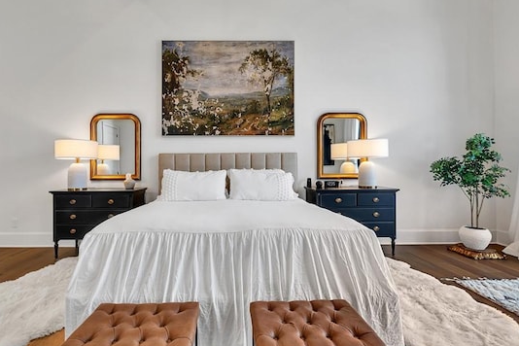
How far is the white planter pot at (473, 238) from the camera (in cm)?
357.8
